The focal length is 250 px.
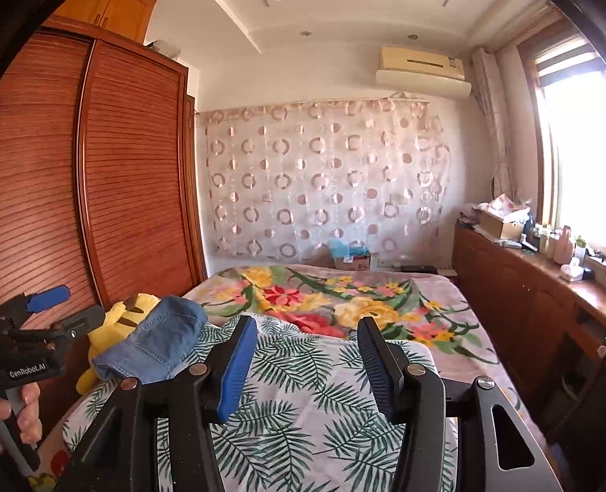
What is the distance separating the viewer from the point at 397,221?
6.674 feet

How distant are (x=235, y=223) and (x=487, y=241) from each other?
2145 mm

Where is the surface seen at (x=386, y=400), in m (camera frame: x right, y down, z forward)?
(0.029, 0.053, 0.069)

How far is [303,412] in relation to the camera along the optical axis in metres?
0.23

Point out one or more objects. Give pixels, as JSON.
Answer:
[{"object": "pants", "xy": [161, 343]}]

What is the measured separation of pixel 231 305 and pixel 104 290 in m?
0.58

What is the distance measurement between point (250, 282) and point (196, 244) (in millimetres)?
411

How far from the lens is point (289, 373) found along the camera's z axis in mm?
299

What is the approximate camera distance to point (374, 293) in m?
1.25

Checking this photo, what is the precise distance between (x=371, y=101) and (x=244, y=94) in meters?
1.15

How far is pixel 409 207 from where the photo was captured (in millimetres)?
1983

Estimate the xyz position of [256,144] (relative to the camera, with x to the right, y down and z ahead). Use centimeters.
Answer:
(-41.2, -90.5, 203.5)

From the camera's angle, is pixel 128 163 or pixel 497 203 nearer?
pixel 128 163

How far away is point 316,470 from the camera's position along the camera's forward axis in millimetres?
158

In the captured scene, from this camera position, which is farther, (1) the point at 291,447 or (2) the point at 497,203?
(2) the point at 497,203

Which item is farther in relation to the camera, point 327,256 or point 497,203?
point 327,256

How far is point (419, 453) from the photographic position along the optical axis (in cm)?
4.1

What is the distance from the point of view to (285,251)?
2251 millimetres
